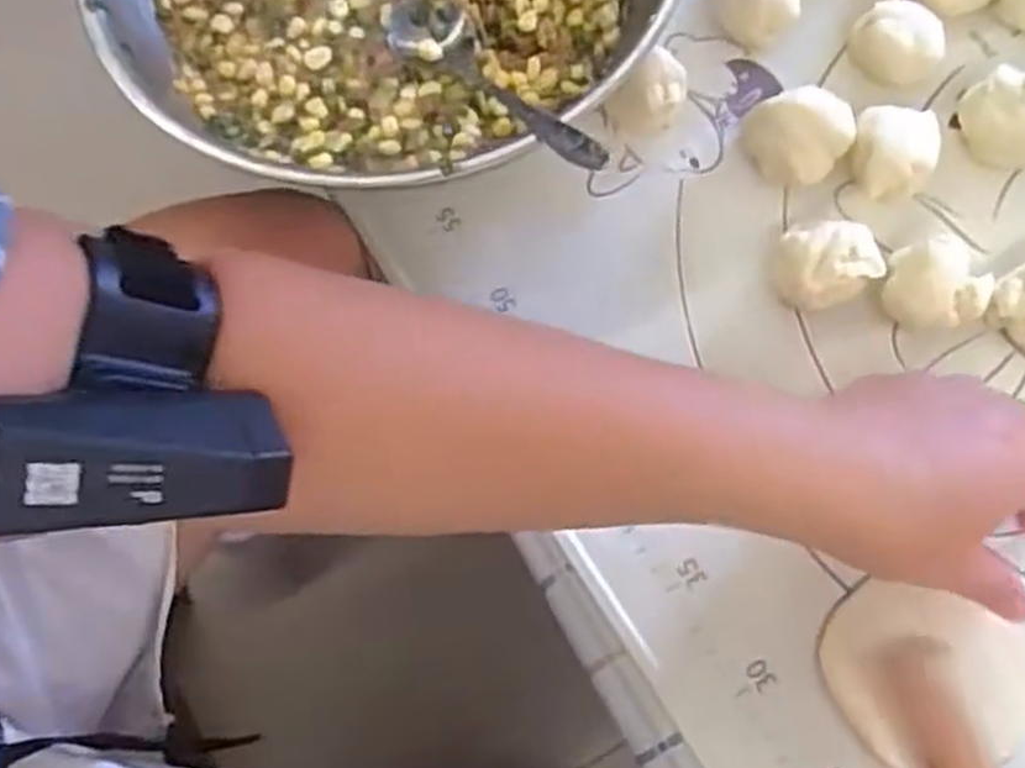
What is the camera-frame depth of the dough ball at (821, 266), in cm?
44.6
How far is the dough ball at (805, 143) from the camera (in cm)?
46.4
